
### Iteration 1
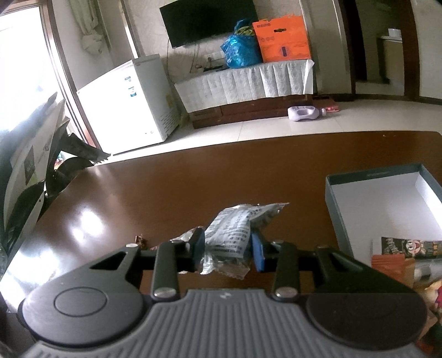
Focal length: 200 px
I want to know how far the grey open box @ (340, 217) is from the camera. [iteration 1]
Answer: ~19.4 centimetres.
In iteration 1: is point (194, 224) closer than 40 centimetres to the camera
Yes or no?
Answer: Yes.

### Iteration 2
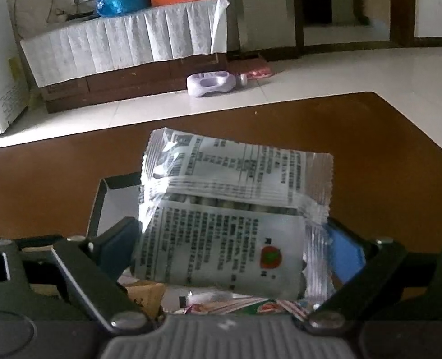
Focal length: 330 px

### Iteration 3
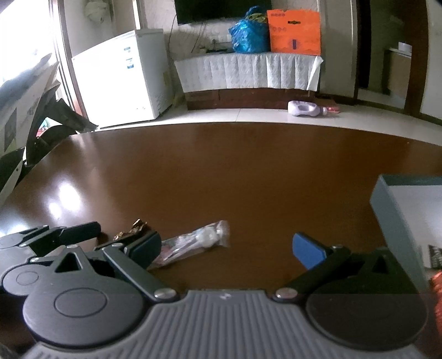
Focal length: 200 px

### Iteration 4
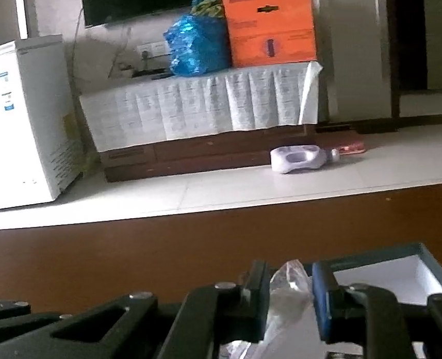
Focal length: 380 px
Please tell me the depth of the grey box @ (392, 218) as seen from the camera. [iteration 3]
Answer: ~15.7 centimetres.
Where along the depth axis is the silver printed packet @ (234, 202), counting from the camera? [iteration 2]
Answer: ~13.6 centimetres.
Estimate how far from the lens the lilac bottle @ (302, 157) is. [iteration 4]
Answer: ~187.9 centimetres.
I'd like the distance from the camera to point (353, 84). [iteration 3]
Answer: ~173.7 centimetres.
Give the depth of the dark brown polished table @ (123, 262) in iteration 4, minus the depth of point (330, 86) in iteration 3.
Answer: -134.8 centimetres.
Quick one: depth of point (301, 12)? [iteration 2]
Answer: ~218.9 centimetres.
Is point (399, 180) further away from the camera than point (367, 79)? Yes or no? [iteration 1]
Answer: No.
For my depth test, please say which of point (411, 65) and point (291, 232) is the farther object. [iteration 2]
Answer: Point (411, 65).
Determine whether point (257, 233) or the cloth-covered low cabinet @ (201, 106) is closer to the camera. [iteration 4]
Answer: Point (257, 233).
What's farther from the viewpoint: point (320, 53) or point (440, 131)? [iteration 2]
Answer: Point (320, 53).
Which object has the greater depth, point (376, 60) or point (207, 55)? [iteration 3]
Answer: Point (376, 60).
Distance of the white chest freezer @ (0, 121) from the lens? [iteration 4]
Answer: ~186.5 centimetres.
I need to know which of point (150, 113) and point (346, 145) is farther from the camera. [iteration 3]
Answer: Point (150, 113).
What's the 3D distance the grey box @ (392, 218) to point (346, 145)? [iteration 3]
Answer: ~19.1 centimetres.
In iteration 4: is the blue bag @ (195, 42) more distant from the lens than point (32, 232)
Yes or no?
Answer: Yes.
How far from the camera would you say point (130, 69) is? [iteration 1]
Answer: ~152.4 centimetres.
